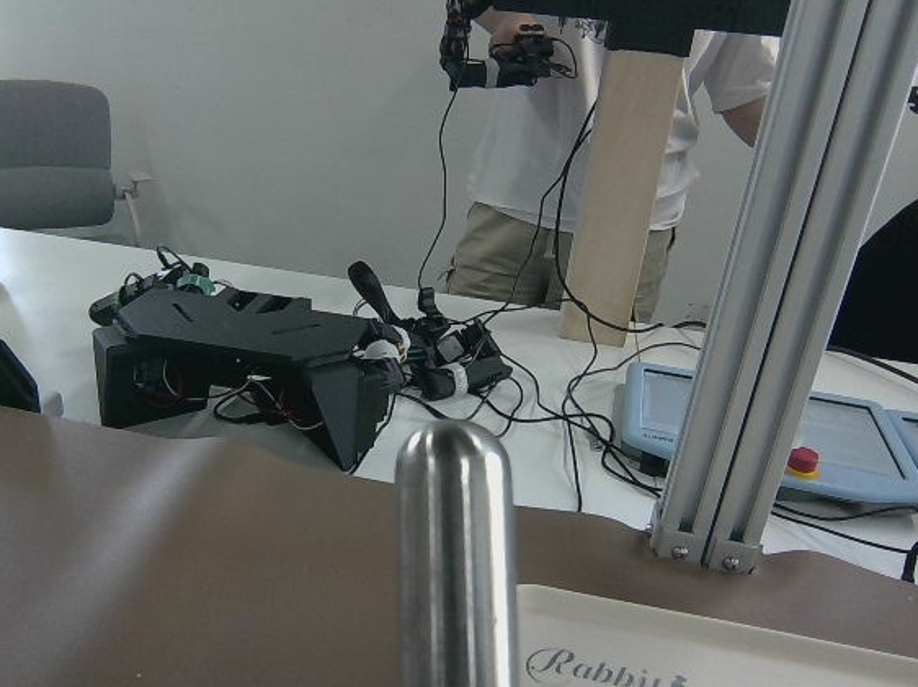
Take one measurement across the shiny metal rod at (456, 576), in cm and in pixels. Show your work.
Actual span ≈ 1.9 cm
Edges: (400, 578), (513, 575)
Span in pixels = sqrt((513 - 400)^2 + (578 - 575)^2) = 113 px
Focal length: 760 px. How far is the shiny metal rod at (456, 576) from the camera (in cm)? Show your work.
Depth = focal length * actual span / span in pixels = 760 * 1.9 / 113 = 12.8 cm
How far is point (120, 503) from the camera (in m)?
0.519
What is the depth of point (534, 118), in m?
1.341
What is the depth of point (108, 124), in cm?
227.0
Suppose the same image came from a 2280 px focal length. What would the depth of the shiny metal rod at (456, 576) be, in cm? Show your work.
Depth = focal length * actual span / span in pixels = 2280 * 1.9 / 113 = 38.3 cm
